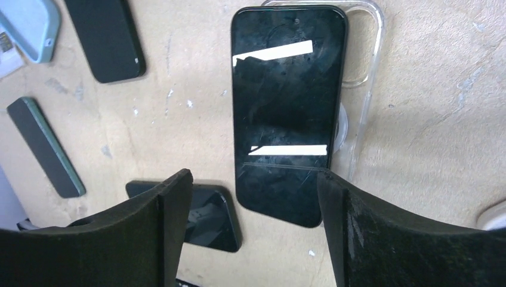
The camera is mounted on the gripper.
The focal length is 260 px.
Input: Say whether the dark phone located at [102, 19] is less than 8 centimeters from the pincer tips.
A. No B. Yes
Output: A
